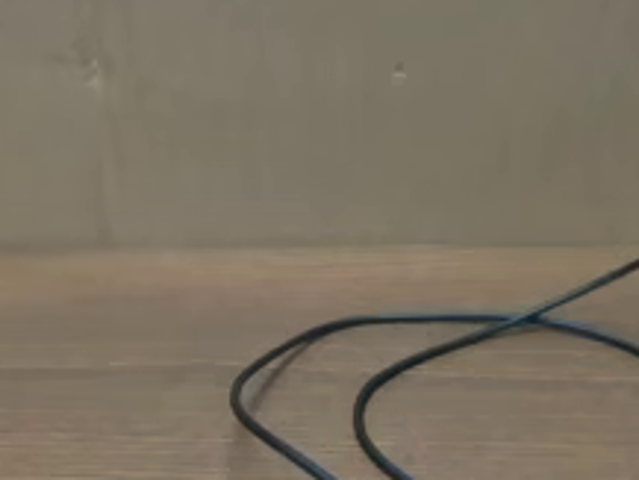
How far away does the spot at pixel [1, 431] sit from the point where this was shot?
(A) 232 mm (B) 1651 mm (C) 859 mm (D) 446 mm
=> (D)
Does the spot at pixel [281, 178] lie beyond 1200 mm of the camera?
(A) Yes (B) No
=> (B)
If you measured straight from the spot at pixel [207, 142] to the spot at pixel [281, 178] with a ruler, what would you get?
(A) 53 mm (B) 110 mm
=> (A)
What's the depth of the spot at pixel [475, 192] in this frame?
(A) 903 mm (B) 429 mm (C) 623 mm (D) 296 mm
=> (C)
Estimate the distance between the camera and the spot at pixel [292, 39].
(A) 130 mm (B) 278 mm (C) 591 mm (D) 61 mm
=> (C)
Work out how far the spot at pixel [207, 142] is from the camera's viewpoint.
(A) 617 mm (B) 388 mm (C) 244 mm (D) 981 mm
=> (A)
